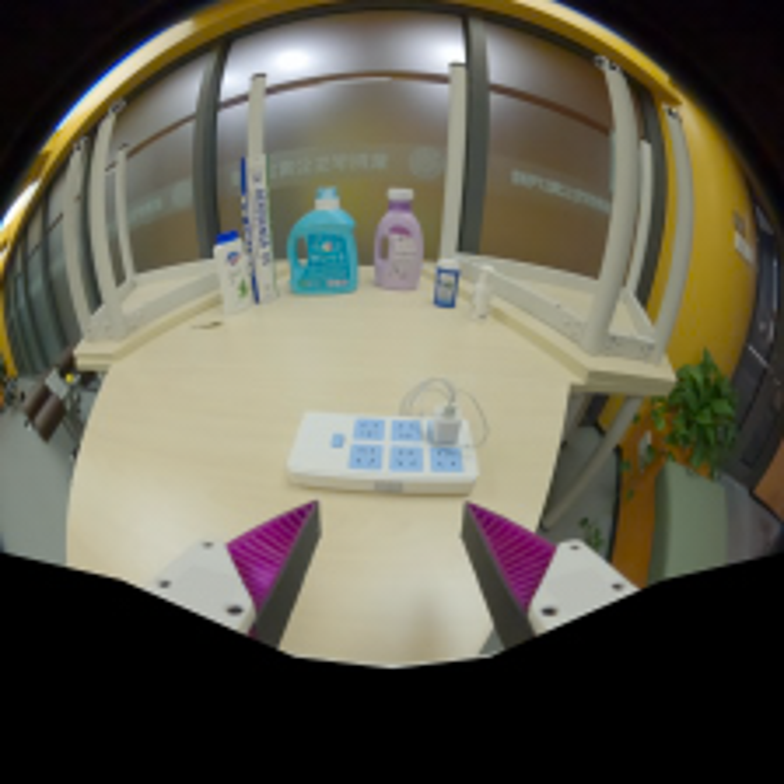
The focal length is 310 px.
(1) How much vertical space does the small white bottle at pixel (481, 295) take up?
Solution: In this pose, the height of the small white bottle at pixel (481, 295) is 118 millimetres.
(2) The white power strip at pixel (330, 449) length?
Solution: Physically, the white power strip at pixel (330, 449) is about 200 millimetres in length.
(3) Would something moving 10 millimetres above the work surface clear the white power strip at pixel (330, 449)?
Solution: nope
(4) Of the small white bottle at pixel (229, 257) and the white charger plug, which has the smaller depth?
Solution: In this photo, of the small white bottle at pixel (229, 257) and the white charger plug, the one closer to the camera is the white charger plug.
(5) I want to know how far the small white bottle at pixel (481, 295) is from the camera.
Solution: From the lens, the small white bottle at pixel (481, 295) is about 613 millimetres away.
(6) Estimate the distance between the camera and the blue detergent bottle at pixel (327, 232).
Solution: The blue detergent bottle at pixel (327, 232) lies at roughly 653 millimetres from the camera.
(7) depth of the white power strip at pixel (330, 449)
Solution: The white power strip at pixel (330, 449) has a depth from the camera of 324 millimetres.
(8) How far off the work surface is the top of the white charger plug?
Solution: The top of the white charger plug is 71 millimetres above the work surface.
